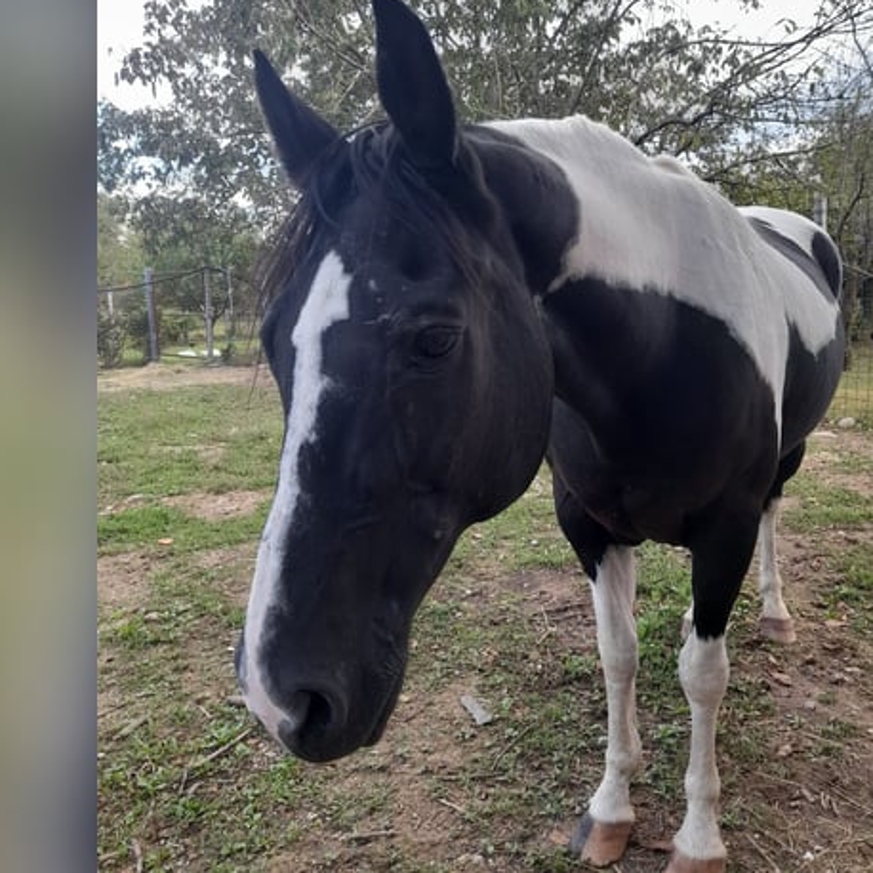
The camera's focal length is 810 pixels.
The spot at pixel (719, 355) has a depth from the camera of 1.73 m.
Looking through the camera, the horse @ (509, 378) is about 1.34 m away.
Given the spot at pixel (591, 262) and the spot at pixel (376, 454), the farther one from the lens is the spot at pixel (591, 262).
